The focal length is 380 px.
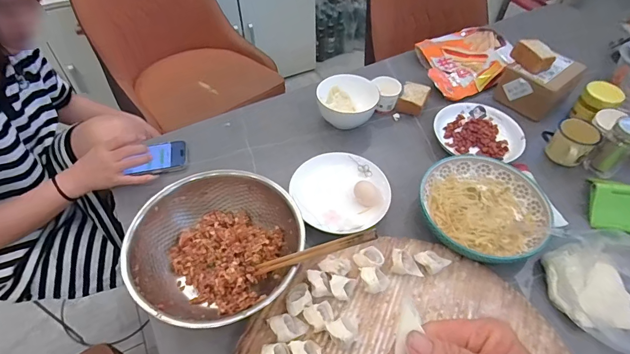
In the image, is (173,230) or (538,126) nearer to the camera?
(173,230)

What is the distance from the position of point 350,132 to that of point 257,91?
24.48 inches

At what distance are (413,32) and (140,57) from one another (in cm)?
94.0

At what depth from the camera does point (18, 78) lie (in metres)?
0.759

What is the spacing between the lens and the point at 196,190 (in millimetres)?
618

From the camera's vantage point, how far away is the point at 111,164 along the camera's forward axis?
0.654 meters

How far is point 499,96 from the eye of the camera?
2.859 feet

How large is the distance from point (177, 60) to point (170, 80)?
0.234 feet

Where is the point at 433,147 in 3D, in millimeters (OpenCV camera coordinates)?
(245, -62, 780)

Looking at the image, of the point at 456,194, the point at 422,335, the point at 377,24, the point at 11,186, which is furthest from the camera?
the point at 377,24

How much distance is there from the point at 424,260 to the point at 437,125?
1.071 ft

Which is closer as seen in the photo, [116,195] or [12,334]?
[116,195]

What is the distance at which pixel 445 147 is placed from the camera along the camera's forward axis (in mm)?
757

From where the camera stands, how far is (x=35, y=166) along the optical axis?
791 mm

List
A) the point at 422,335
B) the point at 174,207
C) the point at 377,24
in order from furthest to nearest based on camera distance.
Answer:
the point at 377,24
the point at 174,207
the point at 422,335

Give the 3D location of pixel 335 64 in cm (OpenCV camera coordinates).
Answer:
(11.9, -64.0, 215.0)

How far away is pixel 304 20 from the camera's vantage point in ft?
6.357

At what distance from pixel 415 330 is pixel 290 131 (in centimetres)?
59.9

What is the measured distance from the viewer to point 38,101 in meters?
0.807

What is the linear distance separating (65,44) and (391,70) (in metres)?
1.361

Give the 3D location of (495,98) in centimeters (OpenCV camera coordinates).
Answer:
(41.9, -18.4, 87.8)

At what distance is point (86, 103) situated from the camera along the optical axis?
940 millimetres

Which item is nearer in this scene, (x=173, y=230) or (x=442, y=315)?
(x=442, y=315)
